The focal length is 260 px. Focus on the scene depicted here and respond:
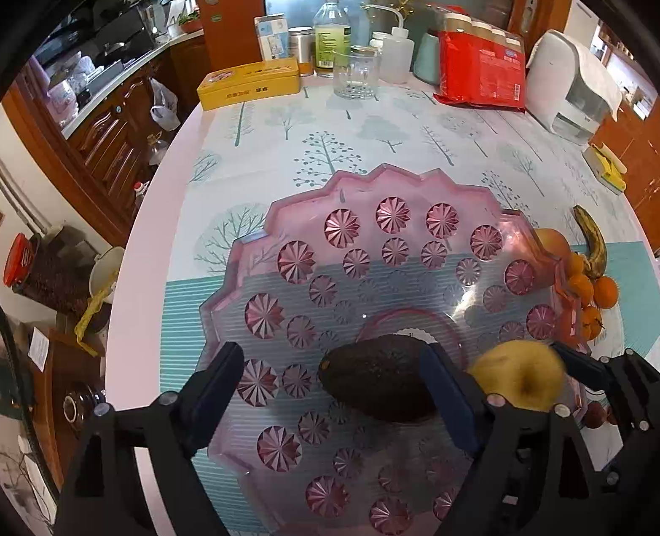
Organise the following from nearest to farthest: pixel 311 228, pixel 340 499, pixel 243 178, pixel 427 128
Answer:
pixel 340 499 < pixel 311 228 < pixel 243 178 < pixel 427 128

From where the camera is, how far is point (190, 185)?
0.275 metres

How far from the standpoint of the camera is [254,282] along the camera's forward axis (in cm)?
15.8

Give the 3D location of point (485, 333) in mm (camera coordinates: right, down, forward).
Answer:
(130, 54, 184)

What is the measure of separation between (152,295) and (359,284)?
197mm

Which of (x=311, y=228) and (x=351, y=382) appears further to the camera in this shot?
(x=311, y=228)

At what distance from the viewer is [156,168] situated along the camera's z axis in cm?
119.4

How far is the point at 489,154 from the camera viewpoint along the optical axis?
320 mm

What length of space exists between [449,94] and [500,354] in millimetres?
468

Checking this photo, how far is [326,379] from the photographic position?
143 millimetres

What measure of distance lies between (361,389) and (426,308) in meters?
0.099

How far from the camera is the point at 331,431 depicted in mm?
147

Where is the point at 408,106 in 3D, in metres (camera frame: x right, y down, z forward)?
(0.135, -0.282, 0.372)

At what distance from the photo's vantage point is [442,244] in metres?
0.201

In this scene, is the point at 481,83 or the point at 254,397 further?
the point at 481,83

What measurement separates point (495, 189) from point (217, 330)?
349 millimetres

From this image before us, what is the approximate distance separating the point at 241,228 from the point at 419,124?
1.011 feet

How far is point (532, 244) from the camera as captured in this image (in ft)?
0.545

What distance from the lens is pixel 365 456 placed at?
139 mm

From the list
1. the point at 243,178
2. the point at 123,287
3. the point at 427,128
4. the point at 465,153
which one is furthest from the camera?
the point at 427,128

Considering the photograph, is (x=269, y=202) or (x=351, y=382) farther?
(x=269, y=202)

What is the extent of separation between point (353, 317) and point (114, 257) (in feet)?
4.077

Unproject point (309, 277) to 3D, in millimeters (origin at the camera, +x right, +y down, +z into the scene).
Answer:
(-14, 7, 184)
